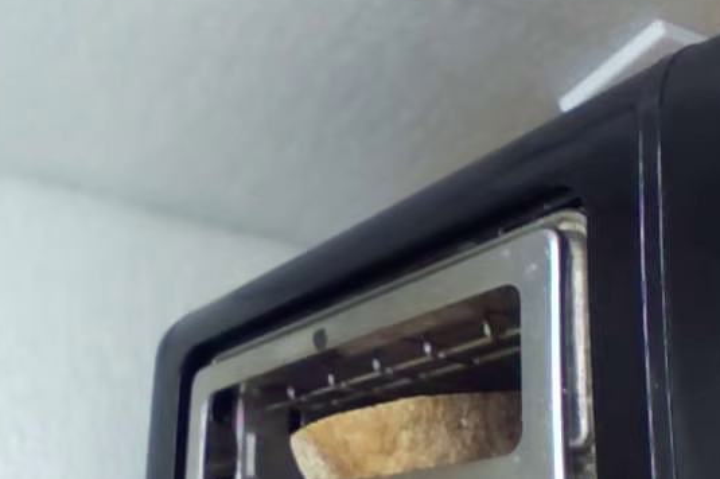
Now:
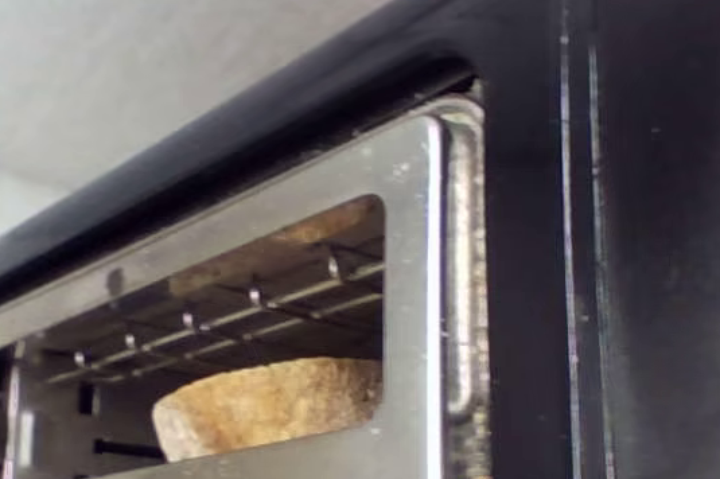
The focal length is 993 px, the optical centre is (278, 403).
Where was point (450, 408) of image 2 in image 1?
[571, 443]
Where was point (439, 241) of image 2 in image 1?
[559, 322]
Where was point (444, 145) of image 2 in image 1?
[562, 250]
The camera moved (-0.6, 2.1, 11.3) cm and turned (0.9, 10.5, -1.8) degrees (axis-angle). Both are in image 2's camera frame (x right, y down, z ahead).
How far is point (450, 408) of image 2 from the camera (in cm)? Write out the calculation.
Match in image 1: (571, 443)
Lens distortion: small
With the camera's turn undone = (571, 443) rotated by (-0.9, -10.5, 1.8) degrees = (380, 463)
Shift in x = 380 - 450 = -70 px
Pixels from centre = 380 - 278 = 102 px
Depth = (focal length × move right - pixels from centre × move ahead) / shift = (993 × (-0.6) - 102 × 11.3) / (-70) = (-595.8 - 1152.6) / (-70) = -1748.4 / (-70) = 25.0 cm
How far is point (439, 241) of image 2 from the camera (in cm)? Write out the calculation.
Match in image 1: (559, 322)
Lens distortion: small
With the camera's turn undone = (559, 322) rotated by (-0.9, -10.5, 1.8) degrees = (372, 346)
Shift in y = 346 - 241 = 105 px
Pixels from centre = 346 - 403 = -57 px
Depth = (focal length × move down - pixels from centre × move ahead) / shift = (993 × 2.1 - (-57) × 11.3) / 105 = (2085.3 - (-644.1)) / 105 = 2729.4 / 105 = 26.0 cm
